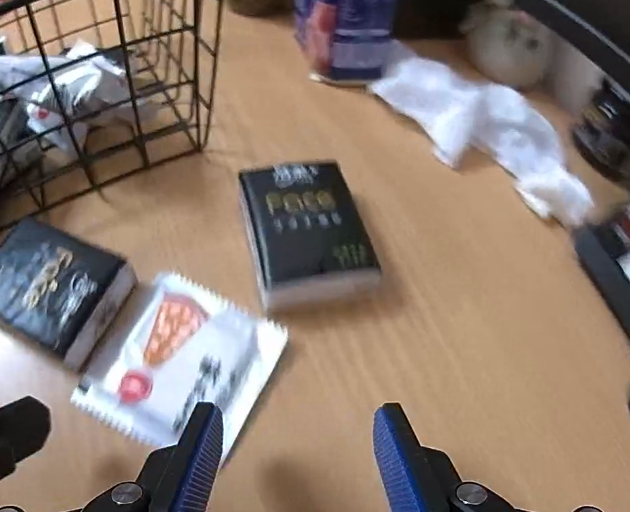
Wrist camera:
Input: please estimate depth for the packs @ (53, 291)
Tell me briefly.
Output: Close to 138 mm.
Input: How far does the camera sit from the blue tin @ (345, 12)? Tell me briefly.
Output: Somewhere near 223 mm.
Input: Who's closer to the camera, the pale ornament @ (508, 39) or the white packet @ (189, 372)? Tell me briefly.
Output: Closer: the white packet
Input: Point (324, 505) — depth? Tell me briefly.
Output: Approximately 126 mm.
